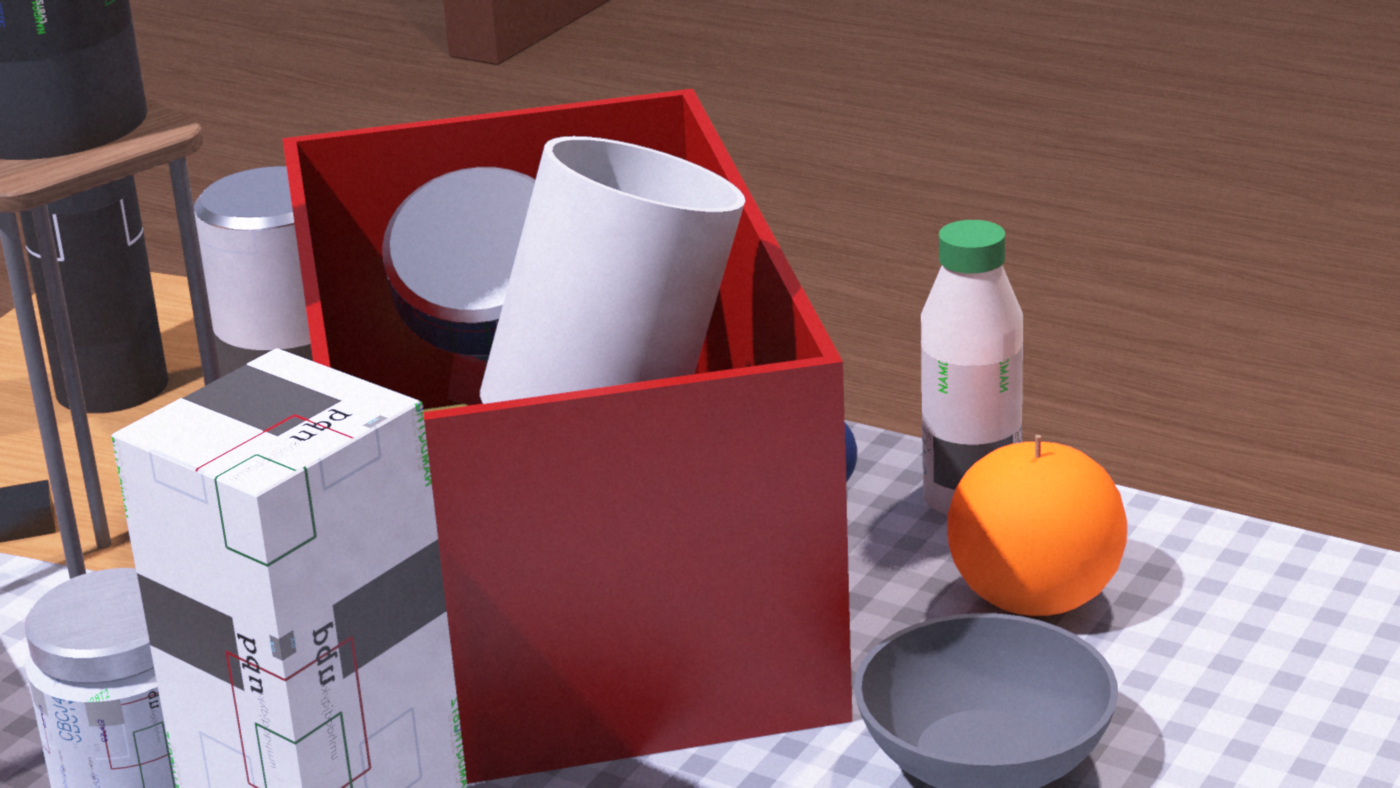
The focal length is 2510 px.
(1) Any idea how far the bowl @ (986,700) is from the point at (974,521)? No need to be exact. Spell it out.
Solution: eight centimetres
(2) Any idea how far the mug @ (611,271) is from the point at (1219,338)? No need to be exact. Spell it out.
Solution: one hundred eighty-five centimetres
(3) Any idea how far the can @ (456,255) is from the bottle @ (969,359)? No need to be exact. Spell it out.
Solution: twenty-four centimetres
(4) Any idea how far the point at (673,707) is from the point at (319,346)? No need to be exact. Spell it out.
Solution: twenty-one centimetres
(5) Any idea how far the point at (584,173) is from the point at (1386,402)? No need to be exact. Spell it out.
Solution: one hundred seventy-two centimetres
